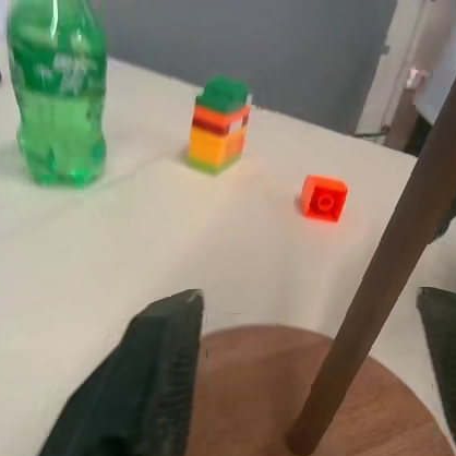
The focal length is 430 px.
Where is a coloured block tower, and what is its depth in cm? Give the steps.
Location: (218, 128)
Opposite edges: (211, 173), (227, 79)
Apparent size = sqrt((227 - 211)**2 + (173 - 79)**2) = 95 px
Physical size ~ 8.8 cm
Depth = focal length * physical size / apparent size = 430 * 8.8 / 95 = 39.8 cm
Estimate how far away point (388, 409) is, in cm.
19.7
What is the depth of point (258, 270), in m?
0.273
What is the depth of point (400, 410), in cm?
19.8
